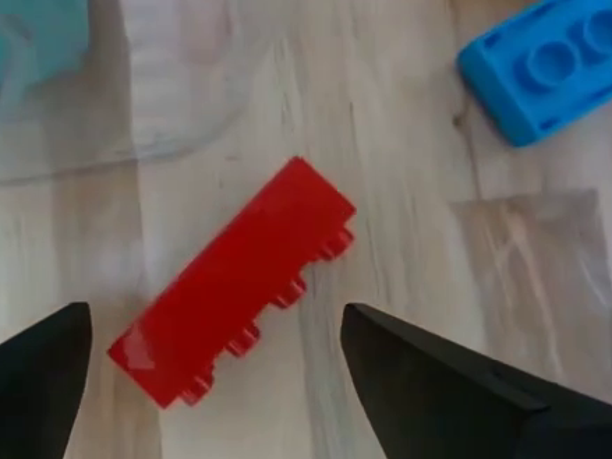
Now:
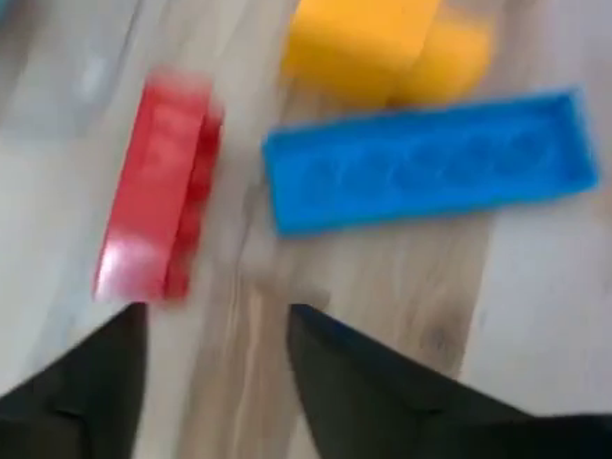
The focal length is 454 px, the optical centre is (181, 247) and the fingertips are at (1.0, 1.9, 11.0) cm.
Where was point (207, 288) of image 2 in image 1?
[457, 237]
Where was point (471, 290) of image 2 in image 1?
out of view
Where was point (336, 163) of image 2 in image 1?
[561, 38]
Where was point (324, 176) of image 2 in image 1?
[552, 57]
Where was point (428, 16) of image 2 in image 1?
out of view
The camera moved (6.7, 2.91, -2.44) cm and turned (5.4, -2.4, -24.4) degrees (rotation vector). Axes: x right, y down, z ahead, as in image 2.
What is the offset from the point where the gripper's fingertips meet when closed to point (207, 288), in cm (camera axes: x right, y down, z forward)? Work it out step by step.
In image 1: (457, 237)
Lens distortion: small
Without the rotation = (457, 237) rotated by (-5.4, 2.4, 24.4) degrees = (457, 403)
Shift in x = 457 - 207 = 250 px
Pixels from centre = 457 - 181 = 276 px
Depth = (focal length · move right - pixels from centre · move ahead) / shift = (454 · 6.7 - 276 · (-2.44)) / 250 = (3041.8 - (-673.44)) / 250 = 3715.24 / 250 = 14.9 cm
Right of the camera = (x - centre x) · depth / focal length = (207 - 181) · 14.9 / 454 = 0.9 cm
Down from the camera = (y - centre y) · depth / focal length = (288 - 247) · 14.9 / 454 = 1.3 cm
From the fingertips = (right, down, depth) - fingertips = (0.9, 1.3, 14.9) - (1.0, 1.9, 11.0) = (-0.1, -0.6, 3.9) cm
Would the fingertips close on that exact spot? no
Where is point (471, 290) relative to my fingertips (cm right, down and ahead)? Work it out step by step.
In image 1: out of view, so can't triangulate
Estimated depth ≈ 14.0 cm
Right of the camera ≈ 9.1 cm
Down from the camera ≈ 1.4 cm
From the fingertips = (right, down, depth) - fingertips = (9.1, 1.4, 14.0) - (1.0, 1.9, 11.0) = (8.1, -0.5, 3.0) cm
Would the fingertips close on that exact spot? no
